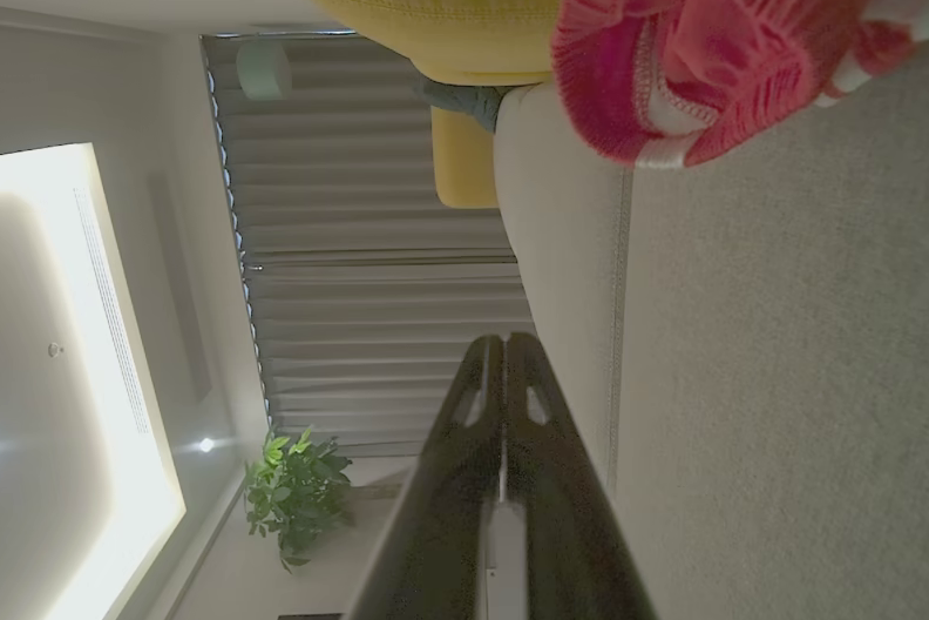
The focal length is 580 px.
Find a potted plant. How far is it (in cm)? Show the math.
Location: (297, 484)
Endpoints: (251, 531), (337, 454)
Size in the image = √((337 - 251)² + (531 - 454)²) = 115 px
Real size ≈ 71.3 cm
Distance from the camera = focal length × real size / size in the image = 580 × 71.3 / 115 = 359.6 cm
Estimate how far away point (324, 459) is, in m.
3.72
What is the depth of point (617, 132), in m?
0.19
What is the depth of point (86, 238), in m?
2.77
